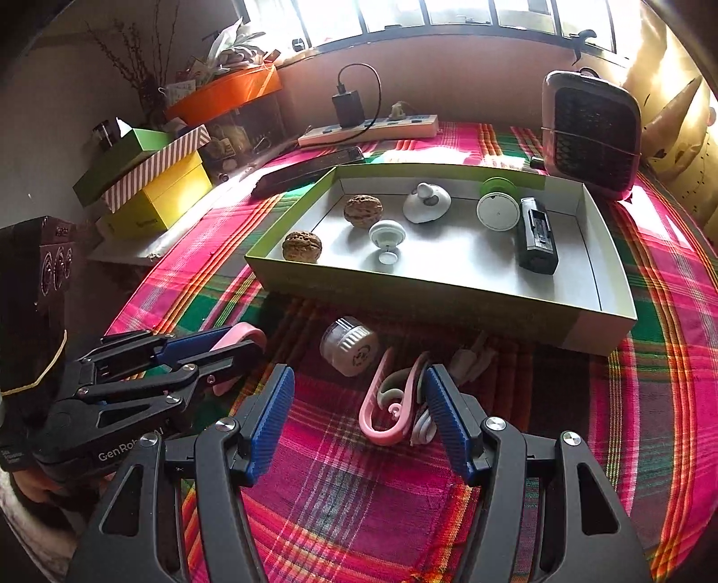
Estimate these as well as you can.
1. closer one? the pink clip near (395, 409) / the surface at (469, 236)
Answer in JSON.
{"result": "pink clip near (395, 409)"}
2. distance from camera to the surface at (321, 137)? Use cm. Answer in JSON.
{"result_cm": 43.4}
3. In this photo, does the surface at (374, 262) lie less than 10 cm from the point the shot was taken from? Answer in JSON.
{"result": false}
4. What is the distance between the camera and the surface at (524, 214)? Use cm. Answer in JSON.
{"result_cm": 16.8}
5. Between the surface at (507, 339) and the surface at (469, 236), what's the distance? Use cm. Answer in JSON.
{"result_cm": 9.3}
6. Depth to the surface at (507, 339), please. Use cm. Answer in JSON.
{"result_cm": 13.2}
